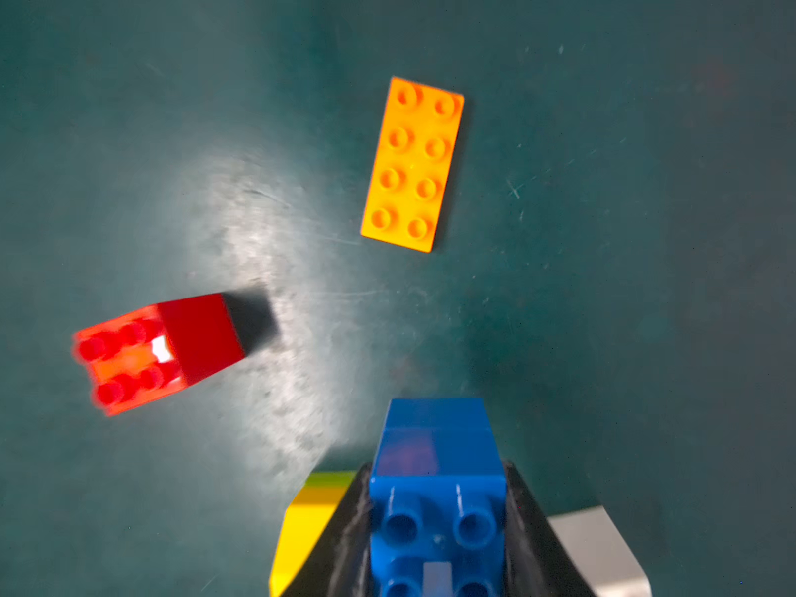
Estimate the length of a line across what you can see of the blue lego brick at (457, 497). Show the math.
True span ≈ 3.2 cm
Endpoints: (371, 497), (505, 497)
Span in pixels = 505 - 371 = 134 px
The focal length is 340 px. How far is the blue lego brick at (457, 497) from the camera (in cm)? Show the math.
Depth = focal length * true span / span in pixels = 340 * 3.2 / 134 = 8.1 cm
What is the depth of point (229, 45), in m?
0.15
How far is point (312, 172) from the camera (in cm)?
15.9
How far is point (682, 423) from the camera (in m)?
0.17
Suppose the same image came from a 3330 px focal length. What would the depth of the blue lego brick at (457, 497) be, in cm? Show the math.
Depth = focal length * true span / span in pixels = 3330 * 3.2 / 134 = 79.5 cm
